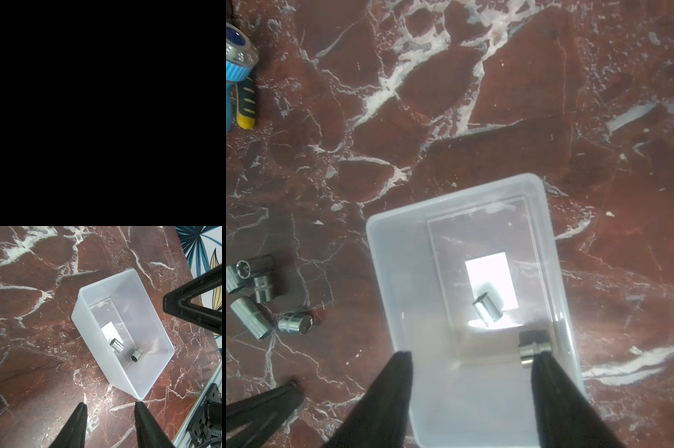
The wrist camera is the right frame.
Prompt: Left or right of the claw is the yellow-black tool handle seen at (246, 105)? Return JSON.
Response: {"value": "left"}

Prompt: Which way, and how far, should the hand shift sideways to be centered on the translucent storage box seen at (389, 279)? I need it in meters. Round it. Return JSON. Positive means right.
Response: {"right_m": -0.05}

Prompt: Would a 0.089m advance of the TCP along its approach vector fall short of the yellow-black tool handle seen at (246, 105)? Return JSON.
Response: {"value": true}

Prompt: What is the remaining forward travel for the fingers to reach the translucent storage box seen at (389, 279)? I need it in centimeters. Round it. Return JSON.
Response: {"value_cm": 7}

